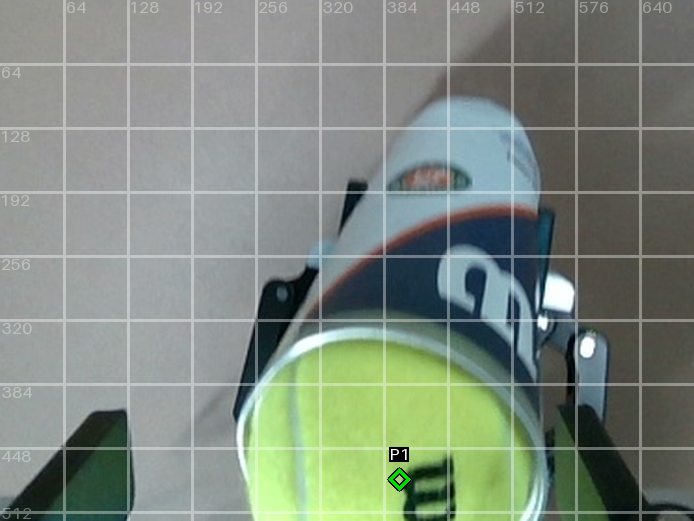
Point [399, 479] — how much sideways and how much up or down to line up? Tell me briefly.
1.2 centimeters right and 0.7 centimeters down.

